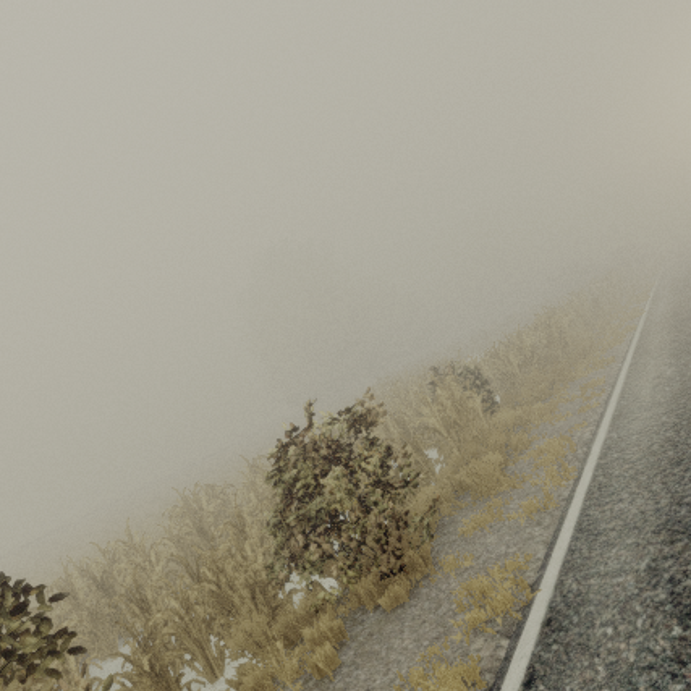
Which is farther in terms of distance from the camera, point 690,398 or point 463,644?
point 690,398

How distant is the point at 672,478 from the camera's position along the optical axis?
5339 millimetres

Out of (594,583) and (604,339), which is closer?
(594,583)

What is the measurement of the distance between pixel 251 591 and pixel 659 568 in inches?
207

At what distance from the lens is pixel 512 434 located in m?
10.8

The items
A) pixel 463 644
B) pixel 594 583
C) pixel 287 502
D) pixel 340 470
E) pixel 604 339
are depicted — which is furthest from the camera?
pixel 604 339

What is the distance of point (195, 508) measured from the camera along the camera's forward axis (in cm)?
1327

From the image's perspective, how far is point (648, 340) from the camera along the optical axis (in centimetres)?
1377

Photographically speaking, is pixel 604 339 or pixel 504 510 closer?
pixel 504 510

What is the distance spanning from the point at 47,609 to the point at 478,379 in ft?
38.0

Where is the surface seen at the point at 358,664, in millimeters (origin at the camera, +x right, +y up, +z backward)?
(142, -3355, -5116)

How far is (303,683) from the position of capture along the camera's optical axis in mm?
5263

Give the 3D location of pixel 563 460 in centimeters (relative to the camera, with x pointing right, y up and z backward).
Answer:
(368, -194, -815)

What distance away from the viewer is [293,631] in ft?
21.6

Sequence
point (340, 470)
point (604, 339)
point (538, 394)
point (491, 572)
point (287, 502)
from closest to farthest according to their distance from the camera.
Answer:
point (491, 572)
point (340, 470)
point (287, 502)
point (538, 394)
point (604, 339)

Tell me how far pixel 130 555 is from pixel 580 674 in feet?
35.3

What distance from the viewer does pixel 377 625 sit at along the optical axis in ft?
18.8
